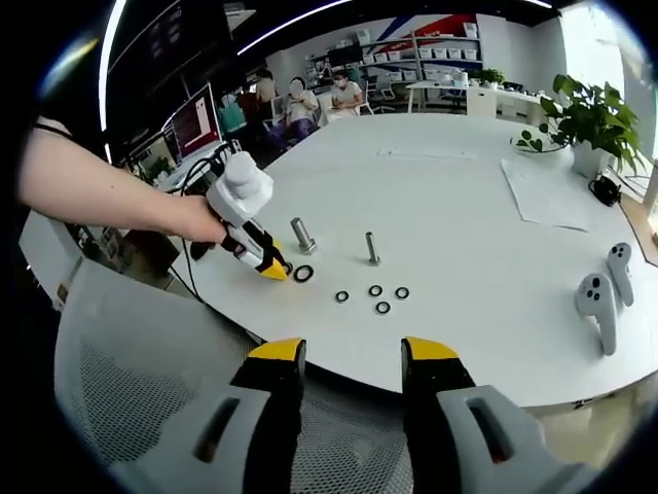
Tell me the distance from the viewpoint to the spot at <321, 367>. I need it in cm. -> Approx. 23.5 cm
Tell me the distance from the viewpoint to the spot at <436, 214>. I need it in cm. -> Approx. 37.7 cm
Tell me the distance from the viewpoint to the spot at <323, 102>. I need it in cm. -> Approx. 295.0 cm
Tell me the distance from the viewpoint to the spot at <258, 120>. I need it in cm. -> Approx. 307.8 cm
